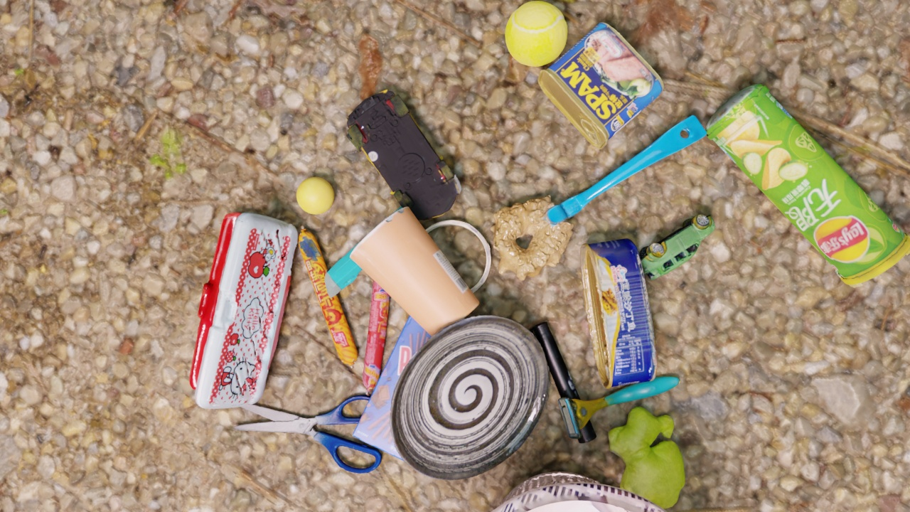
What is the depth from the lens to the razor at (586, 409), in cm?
67.3
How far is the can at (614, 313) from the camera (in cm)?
66.0
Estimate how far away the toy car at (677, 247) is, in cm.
67.3
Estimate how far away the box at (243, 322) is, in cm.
67.7
